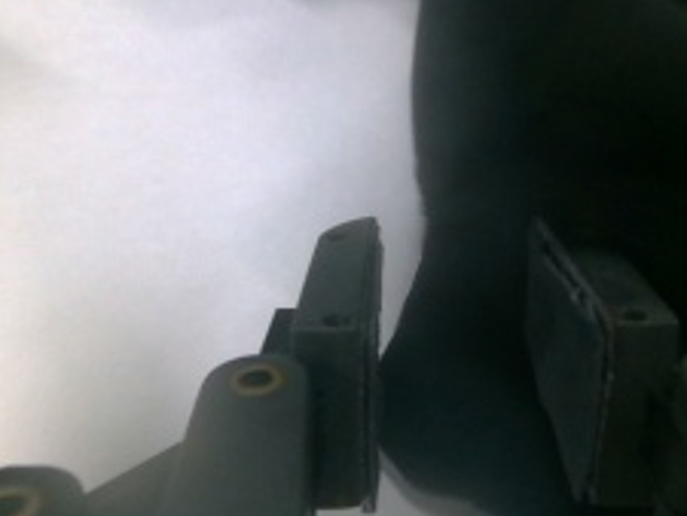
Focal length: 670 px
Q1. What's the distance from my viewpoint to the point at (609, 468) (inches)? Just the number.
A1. 2.9

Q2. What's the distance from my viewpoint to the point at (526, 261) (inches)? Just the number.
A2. 4.1

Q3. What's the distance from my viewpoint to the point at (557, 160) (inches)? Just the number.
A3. 4.1

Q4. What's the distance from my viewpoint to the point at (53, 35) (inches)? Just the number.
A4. 6.7

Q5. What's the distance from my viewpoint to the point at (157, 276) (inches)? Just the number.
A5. 5.3

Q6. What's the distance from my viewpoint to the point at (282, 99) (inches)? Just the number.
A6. 6.1

